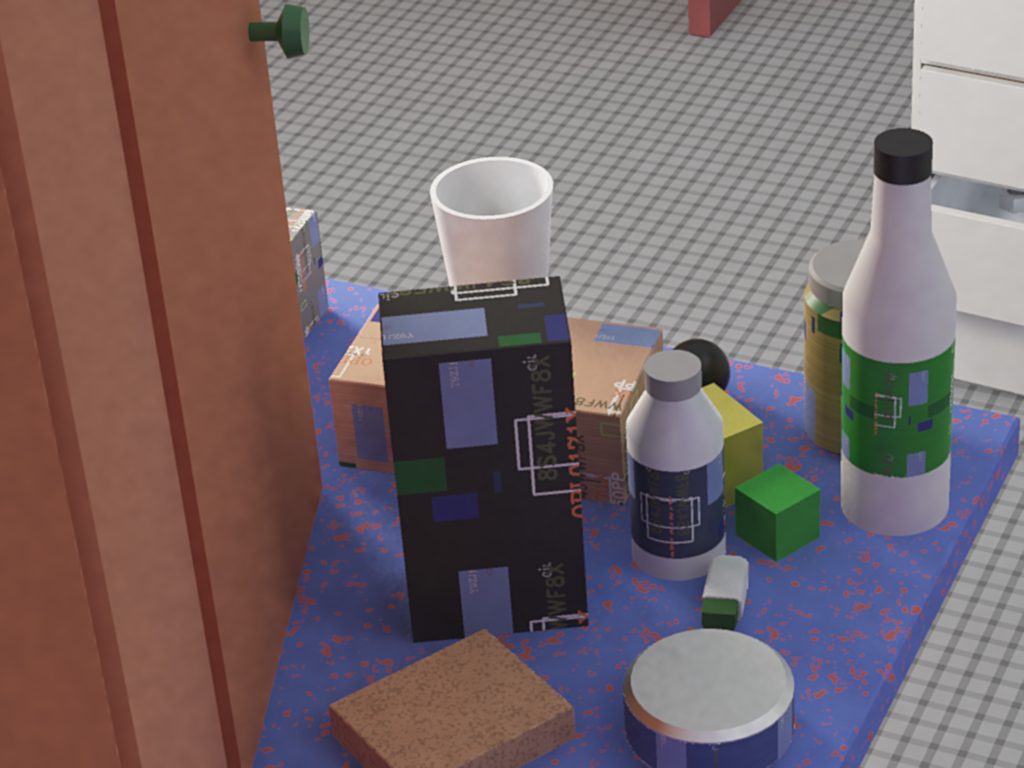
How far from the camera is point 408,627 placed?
1.380 m

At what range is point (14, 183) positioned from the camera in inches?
30.50

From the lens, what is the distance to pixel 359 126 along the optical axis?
375.9 centimetres

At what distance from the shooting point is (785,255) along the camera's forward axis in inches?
133.36

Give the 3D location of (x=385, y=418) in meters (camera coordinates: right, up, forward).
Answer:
(-0.073, -0.020, 1.474)

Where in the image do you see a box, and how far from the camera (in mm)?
(455, 712), 1287 mm

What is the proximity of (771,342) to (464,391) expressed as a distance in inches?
77.57

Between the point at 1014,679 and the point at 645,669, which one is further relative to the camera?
the point at 1014,679

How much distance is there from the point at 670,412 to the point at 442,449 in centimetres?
12.9

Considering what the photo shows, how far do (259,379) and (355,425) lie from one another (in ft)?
0.589

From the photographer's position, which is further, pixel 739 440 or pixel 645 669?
pixel 739 440

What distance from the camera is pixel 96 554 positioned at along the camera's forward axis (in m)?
0.854

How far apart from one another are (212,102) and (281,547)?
27.2cm

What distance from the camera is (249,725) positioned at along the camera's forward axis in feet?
4.218

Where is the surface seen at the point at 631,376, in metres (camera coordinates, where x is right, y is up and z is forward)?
(0.068, 0.004, 1.453)

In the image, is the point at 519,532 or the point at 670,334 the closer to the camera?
the point at 519,532

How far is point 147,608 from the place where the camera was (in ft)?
3.219

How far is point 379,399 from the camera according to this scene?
1.467 m
